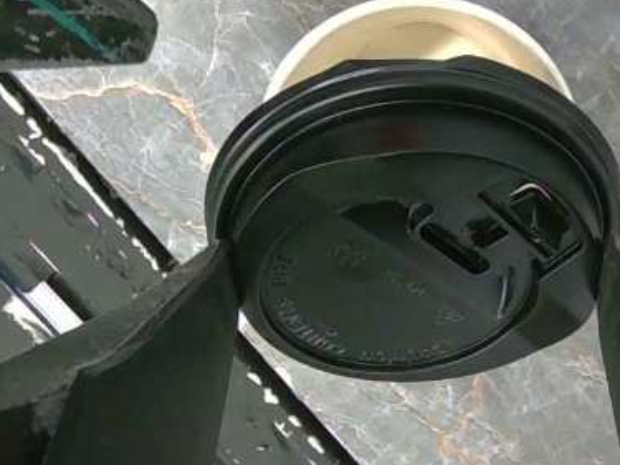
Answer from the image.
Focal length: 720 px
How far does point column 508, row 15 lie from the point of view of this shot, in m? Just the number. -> 0.276
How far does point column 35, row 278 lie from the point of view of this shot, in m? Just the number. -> 0.350
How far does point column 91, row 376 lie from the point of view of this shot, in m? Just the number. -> 0.087
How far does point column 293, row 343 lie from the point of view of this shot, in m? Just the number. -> 0.163
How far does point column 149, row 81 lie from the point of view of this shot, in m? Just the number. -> 0.310
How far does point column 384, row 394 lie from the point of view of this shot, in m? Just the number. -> 0.347
